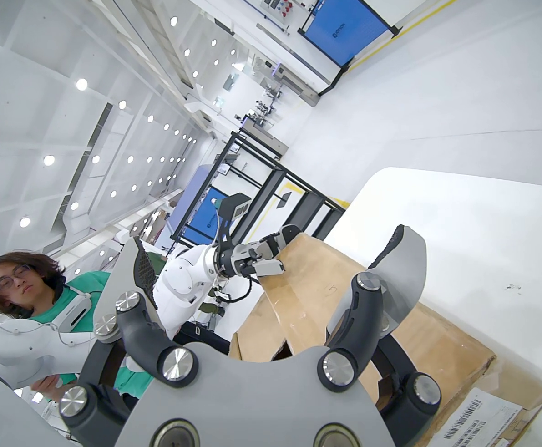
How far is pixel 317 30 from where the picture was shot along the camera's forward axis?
369.7 centimetres

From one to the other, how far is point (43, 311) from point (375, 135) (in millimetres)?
2507

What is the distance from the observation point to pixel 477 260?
11.12 inches

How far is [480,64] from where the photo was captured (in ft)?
4.238

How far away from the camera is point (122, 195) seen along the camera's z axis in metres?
5.212

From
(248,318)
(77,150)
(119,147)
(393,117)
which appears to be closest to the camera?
(248,318)

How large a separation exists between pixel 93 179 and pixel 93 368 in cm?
561.9

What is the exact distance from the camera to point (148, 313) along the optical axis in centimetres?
7.6

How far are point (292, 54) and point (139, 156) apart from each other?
13.611 ft

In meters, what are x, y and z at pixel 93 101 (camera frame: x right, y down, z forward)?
(-3.128, -2.123, 3.515)

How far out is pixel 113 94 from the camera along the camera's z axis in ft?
12.498

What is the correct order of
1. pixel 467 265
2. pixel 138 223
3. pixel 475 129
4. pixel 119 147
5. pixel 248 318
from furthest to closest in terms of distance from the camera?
pixel 138 223 > pixel 119 147 > pixel 475 129 > pixel 248 318 > pixel 467 265

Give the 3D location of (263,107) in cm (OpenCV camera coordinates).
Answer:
(-26.0, -287.4, 533.7)

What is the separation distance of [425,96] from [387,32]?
2.468 metres

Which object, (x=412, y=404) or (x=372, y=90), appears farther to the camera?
(x=372, y=90)

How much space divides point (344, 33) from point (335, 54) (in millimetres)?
582

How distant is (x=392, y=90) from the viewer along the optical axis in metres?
2.189

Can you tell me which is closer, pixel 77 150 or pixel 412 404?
pixel 412 404

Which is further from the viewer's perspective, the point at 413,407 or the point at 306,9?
the point at 306,9

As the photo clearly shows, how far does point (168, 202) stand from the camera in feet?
18.655

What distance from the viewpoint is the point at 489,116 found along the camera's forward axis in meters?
1.096

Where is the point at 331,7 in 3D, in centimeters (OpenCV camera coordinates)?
(92.5, -330.4, 309.1)

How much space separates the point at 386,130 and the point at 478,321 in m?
2.077
